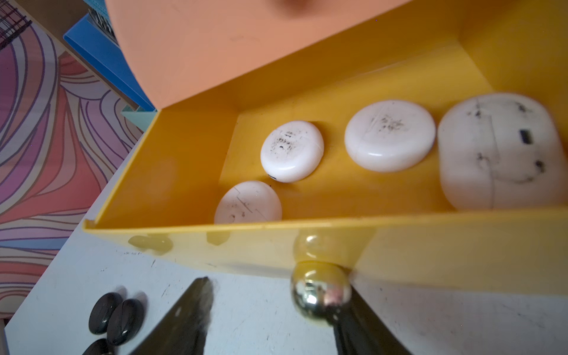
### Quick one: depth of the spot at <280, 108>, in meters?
0.185 meters

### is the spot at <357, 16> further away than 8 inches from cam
nope

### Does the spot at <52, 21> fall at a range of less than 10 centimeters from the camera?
nope

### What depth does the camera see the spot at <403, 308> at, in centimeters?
17.0 centimeters

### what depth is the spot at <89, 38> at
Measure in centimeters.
31.3 centimeters

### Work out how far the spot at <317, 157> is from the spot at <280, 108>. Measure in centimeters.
7.2 centimeters

